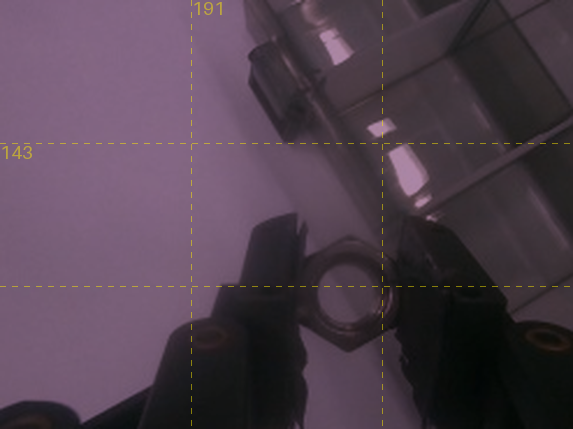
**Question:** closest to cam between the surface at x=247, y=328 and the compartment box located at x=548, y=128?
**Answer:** surface at x=247, y=328

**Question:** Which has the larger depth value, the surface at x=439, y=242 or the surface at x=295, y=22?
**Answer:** surface at x=295, y=22

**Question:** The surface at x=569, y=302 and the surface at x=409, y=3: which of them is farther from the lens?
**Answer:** surface at x=409, y=3

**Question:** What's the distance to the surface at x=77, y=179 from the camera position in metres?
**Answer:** 0.184

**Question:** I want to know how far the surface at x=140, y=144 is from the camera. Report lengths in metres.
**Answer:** 0.187

